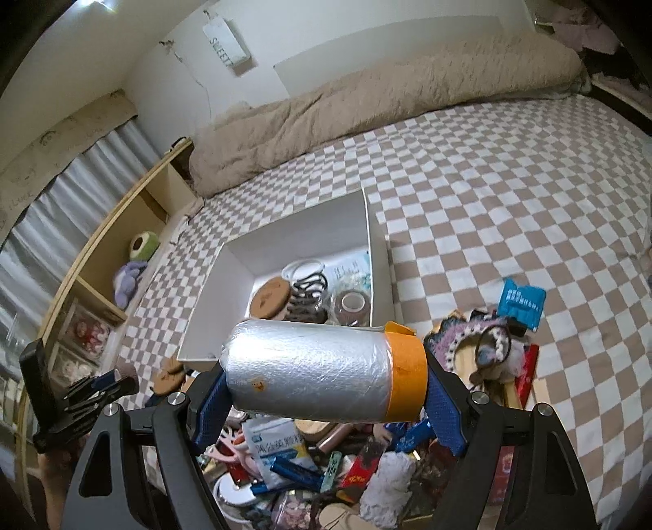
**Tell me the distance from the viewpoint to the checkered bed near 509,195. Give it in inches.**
14.7 in

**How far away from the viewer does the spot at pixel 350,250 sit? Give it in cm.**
47.5 cm

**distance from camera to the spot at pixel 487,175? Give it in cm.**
42.9 cm

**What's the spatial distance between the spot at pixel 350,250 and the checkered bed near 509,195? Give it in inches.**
13.3 in

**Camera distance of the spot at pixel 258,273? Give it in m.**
0.548 m

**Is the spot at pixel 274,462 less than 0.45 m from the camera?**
Yes

